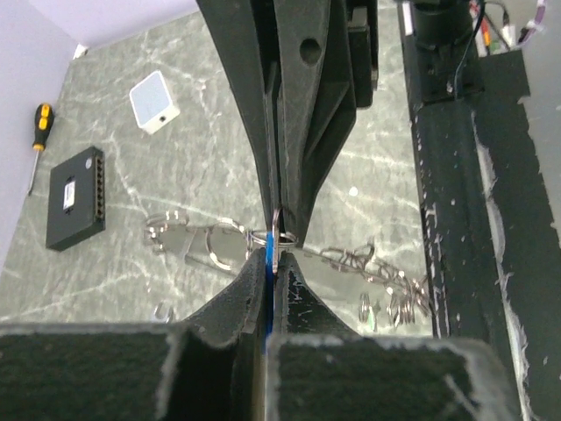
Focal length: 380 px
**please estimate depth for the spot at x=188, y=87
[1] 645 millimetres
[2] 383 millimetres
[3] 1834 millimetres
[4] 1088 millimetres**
[1]

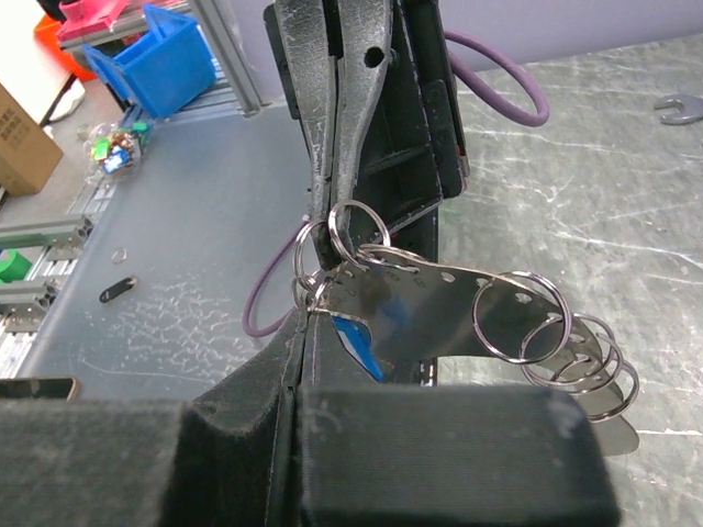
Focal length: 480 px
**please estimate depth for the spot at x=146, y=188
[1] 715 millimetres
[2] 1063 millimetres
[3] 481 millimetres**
[1]

